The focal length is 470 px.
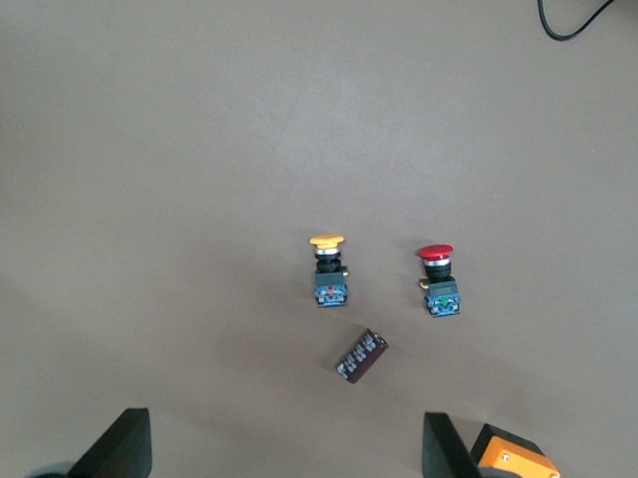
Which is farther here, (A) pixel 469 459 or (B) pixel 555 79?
(B) pixel 555 79

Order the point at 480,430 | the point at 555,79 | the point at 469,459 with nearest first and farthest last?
the point at 469,459, the point at 555,79, the point at 480,430

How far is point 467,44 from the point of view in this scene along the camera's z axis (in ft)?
1.704

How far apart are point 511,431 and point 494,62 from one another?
43.4 centimetres

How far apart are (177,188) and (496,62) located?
38.8cm

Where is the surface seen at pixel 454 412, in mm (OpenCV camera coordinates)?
(165, 211, 558)

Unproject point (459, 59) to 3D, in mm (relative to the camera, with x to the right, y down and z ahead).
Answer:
(156, -199, 521)

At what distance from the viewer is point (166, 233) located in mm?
556

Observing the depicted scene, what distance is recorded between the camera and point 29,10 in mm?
540

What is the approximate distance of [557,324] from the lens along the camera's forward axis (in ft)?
1.778

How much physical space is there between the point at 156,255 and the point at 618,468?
2.024 feet

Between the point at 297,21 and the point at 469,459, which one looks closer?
the point at 469,459

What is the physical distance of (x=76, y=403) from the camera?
581mm

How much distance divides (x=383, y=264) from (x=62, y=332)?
40.4cm

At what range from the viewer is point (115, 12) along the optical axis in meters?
0.535

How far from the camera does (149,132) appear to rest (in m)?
0.546

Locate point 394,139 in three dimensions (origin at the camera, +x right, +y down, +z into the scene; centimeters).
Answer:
(8.6, -11.3, 53.3)

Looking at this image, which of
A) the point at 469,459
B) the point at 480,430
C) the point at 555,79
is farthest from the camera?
the point at 480,430

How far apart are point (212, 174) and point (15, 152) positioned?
23.8cm

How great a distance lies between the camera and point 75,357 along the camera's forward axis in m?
0.576

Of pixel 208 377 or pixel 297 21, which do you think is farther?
pixel 208 377

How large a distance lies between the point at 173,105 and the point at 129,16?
4.33 inches

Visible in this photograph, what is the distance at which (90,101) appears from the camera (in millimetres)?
546
